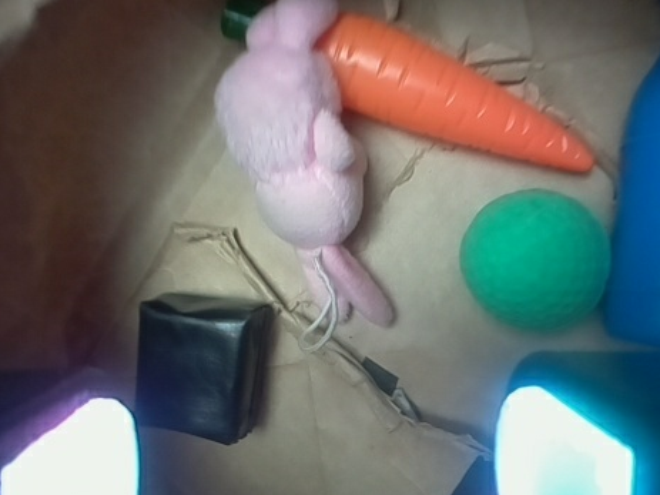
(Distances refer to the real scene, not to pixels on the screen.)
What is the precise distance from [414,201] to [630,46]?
8.4cm

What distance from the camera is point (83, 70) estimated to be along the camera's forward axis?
143 mm

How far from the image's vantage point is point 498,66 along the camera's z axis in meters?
0.16

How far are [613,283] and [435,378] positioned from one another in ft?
0.21

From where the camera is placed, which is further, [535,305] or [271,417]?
[271,417]

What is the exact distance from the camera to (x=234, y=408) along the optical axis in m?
0.16

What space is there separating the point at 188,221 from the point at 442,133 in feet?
0.33

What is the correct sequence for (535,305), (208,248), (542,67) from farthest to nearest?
(208,248) → (542,67) → (535,305)

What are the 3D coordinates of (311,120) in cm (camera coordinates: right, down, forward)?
(-0.5, -3.5, 13.0)

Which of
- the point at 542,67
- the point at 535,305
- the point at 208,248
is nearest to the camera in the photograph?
the point at 535,305

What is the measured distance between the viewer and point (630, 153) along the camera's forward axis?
5.23 inches

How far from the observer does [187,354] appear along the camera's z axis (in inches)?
6.22

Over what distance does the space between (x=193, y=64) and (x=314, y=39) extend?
0.06m

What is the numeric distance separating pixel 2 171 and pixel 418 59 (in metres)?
0.13

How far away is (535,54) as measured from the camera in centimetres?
15.3

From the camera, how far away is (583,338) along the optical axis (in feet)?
0.49

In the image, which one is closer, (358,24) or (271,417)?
(358,24)

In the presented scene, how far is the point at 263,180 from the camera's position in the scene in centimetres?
14.1

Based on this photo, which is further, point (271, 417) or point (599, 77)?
point (271, 417)

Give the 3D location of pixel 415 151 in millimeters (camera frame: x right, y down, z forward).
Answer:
(30, -33, 166)

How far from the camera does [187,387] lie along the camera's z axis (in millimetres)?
158

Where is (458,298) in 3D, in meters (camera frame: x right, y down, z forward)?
(0.043, 0.017, 0.162)
